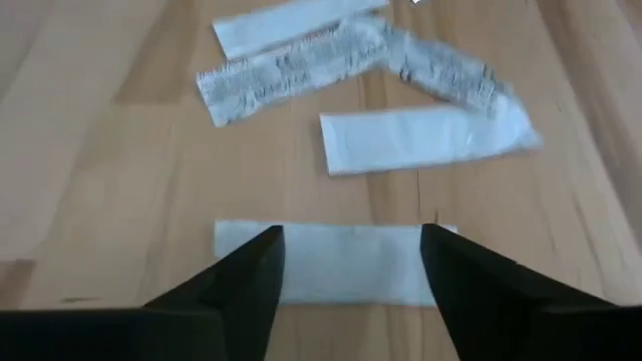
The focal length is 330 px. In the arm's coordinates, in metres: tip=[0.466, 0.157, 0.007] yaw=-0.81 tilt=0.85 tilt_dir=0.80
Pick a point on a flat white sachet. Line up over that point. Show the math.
Flat white sachet: pixel (336, 263)
Spot straight below the gripper: (356, 245)
Error right in the picture ≈ -0.008 m
Error up in the picture ≈ -0.007 m
Picture right, in the arm's axes = (cos(yaw), sin(yaw)) = (cos(-0.81), sin(-0.81)) = (0.689, -0.724)
Picture up, in the arm's axes = (-sin(yaw), cos(yaw)) = (0.724, 0.689)
Move = error right × picture right + error up × picture up = -0.008 × (0.689, -0.724) + (-0.007) × (0.724, 0.689) = (-0.011, 0.001) m
Target = tip + move = (0.466, 0.157) + (-0.011, 0.001) = (0.455, 0.158) m
Length of the move = √((-0.011)² + 0.001²) = 0.011 m
Lined up before moving (within 0.02 m)? 0.011 < 0.02, so yes
